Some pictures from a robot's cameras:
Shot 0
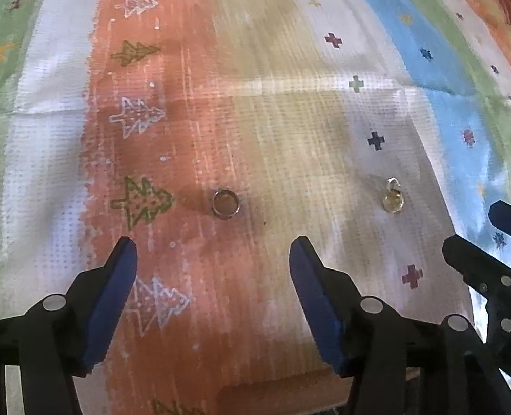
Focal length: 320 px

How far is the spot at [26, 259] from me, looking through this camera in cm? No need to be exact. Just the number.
17
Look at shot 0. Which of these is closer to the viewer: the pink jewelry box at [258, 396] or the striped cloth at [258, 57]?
pink jewelry box
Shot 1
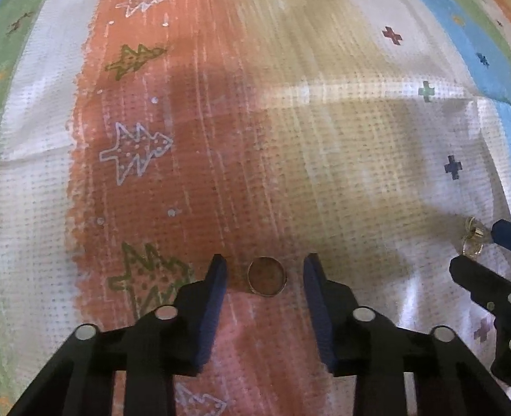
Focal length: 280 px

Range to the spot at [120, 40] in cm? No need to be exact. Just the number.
15
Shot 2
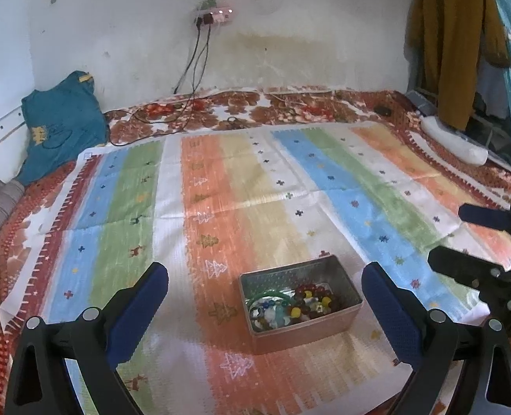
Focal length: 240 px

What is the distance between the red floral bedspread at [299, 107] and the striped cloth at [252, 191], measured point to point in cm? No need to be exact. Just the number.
63
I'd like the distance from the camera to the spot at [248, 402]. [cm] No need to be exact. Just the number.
21
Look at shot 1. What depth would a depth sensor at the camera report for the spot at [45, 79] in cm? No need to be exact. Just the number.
13
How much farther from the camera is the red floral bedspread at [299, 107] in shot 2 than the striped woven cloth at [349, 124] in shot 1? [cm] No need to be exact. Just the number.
84
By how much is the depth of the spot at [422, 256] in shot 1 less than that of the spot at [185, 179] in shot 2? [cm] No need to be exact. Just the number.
45
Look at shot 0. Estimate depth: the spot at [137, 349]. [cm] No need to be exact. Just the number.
17
